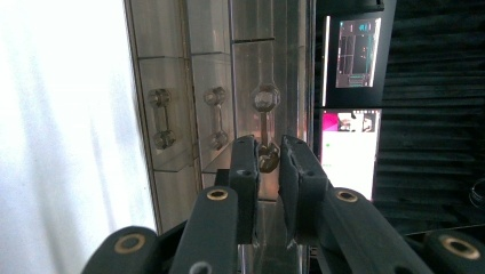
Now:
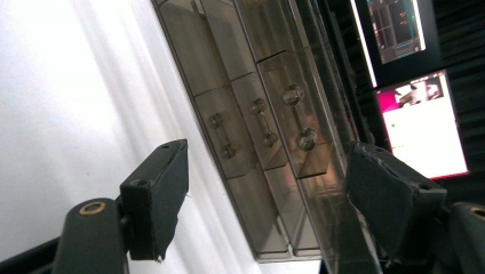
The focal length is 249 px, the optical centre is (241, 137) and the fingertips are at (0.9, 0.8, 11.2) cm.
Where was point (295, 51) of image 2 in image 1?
[286, 46]
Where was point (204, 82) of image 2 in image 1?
[157, 45]
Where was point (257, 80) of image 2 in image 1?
[226, 64]
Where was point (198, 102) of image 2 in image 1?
[142, 67]
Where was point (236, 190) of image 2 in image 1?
[162, 186]
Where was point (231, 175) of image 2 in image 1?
[161, 167]
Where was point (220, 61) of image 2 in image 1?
[186, 24]
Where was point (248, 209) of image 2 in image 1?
[170, 211]
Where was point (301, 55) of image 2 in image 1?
[290, 53]
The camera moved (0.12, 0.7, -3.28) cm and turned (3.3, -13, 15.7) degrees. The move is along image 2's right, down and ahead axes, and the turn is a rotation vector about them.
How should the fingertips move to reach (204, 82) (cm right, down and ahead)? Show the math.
In image 1: (157, 45)
Lens distortion: small
With the camera's turn undone = (157, 45) rotated by (-3.3, 13, -15.7) degrees = (199, 82)
Disparity in x = 199 - 204 = -5 px, too small to triangulate
Depth by eye ≈ 18.5 cm
Right of the camera = (x - centre x) * depth / focal length = (204 - 241) * 18.5 / 249 = -2.7 cm
Down from the camera = (y - centre y) * depth / focal length = (82 - 137) * 18.5 / 249 = -4.1 cm
Offset = (right, down, depth) - fingertips = (-2.7, -4.1, 18.5) - (0.9, 0.8, 11.2) = (-3.6, -4.9, 7.3) cm
If I closed now, would that point be between the fingertips? no
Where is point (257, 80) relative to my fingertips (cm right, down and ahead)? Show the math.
In image 1: (226, 64)
Lens distortion: small
With the camera's turn undone = (226, 64) rotated by (-3.3, 13, -15.7) degrees = (265, 78)
Disparity in x = 265 - 257 = 8 px, too small to triangulate
Depth by eye ≈ 17.3 cm
Right of the camera = (x - centre x) * depth / focal length = (257 - 241) * 17.3 / 249 = 1.1 cm
Down from the camera = (y - centre y) * depth / focal length = (80 - 137) * 17.3 / 249 = -4.0 cm
Offset = (right, down, depth) - fingertips = (1.1, -4.0, 17.3) - (0.9, 0.8, 11.2) = (0.2, -4.8, 6.1) cm
If I closed now, would that point be between the fingertips? no
